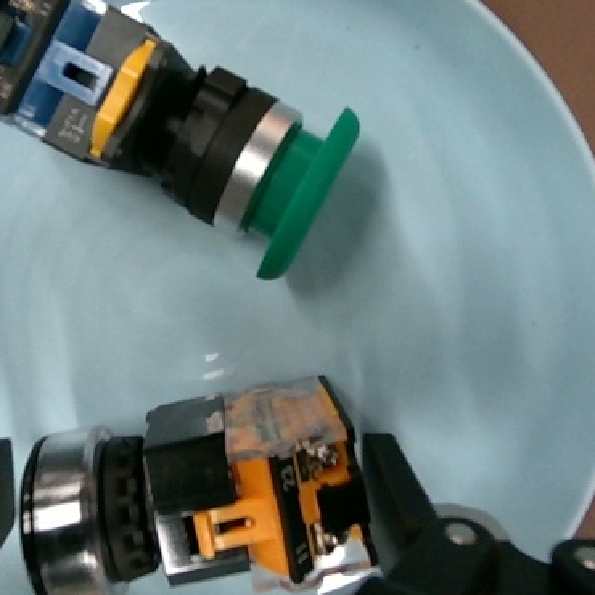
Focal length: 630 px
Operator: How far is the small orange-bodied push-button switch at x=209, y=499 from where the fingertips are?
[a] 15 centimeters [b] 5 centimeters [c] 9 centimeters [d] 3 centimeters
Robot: b
